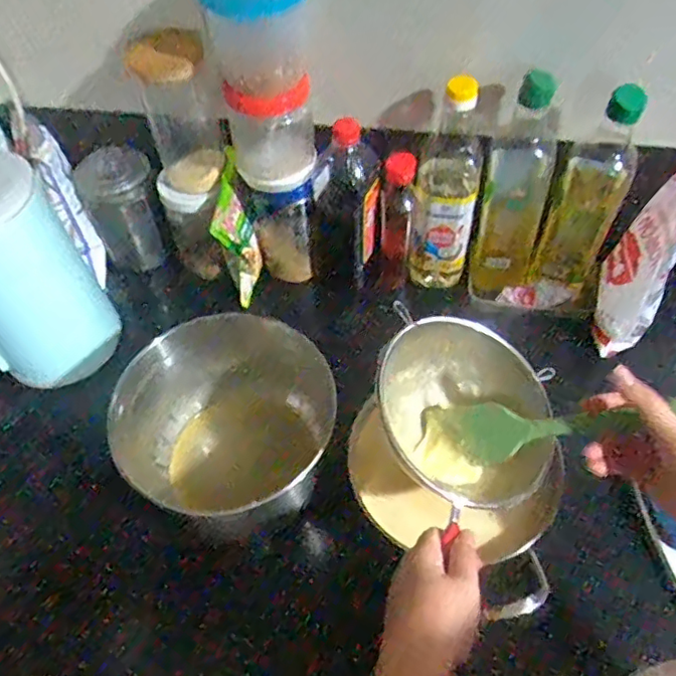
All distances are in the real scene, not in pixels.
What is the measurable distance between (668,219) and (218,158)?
497mm

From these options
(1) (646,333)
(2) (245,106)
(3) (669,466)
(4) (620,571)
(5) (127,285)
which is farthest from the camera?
(5) (127,285)

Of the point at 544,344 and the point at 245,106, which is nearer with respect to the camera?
the point at 245,106

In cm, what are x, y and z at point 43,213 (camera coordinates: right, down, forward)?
(-32.5, -13.7, 65.9)

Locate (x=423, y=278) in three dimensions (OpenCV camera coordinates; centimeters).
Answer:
(11.7, -8.2, 82.0)

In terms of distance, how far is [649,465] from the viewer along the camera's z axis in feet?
1.52

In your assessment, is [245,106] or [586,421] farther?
[245,106]

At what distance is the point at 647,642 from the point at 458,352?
0.29 m

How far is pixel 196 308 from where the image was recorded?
2.870 ft

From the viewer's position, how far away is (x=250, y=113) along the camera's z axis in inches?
25.69

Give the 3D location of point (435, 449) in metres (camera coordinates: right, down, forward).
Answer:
(0.090, 0.103, 0.552)

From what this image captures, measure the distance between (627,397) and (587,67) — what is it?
0.29m

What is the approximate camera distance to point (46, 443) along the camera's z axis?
78.0cm

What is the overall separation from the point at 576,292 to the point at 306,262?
1.153 feet

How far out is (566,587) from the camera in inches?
20.50

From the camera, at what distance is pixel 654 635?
1.618 feet

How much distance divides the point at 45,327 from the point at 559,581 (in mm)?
619

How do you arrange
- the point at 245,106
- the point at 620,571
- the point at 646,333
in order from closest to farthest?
the point at 620,571, the point at 245,106, the point at 646,333

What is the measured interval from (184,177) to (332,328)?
29.9cm

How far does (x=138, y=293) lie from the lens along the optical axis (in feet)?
2.84

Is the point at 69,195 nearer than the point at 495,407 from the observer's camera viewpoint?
No

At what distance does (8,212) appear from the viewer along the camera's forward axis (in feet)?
2.07

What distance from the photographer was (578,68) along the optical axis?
541 mm
